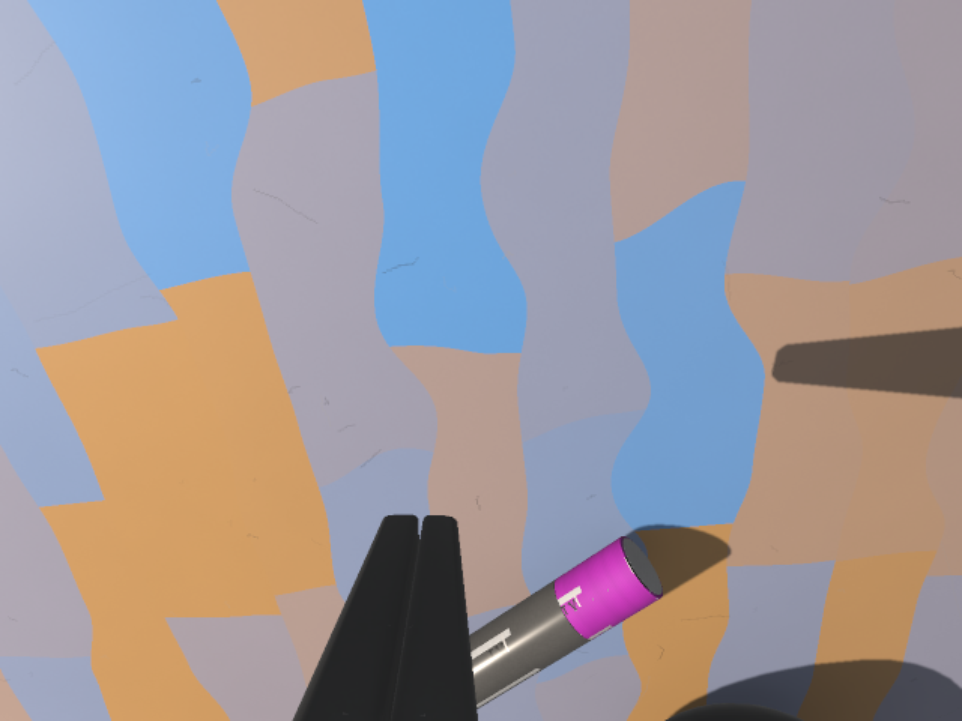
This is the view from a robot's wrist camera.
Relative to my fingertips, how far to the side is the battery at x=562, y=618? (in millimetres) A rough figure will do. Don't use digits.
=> Right thirty-one millimetres
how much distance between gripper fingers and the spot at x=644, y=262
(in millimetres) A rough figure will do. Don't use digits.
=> Eighty-one millimetres
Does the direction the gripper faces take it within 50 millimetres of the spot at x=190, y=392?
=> No
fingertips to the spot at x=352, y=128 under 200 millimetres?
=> Yes
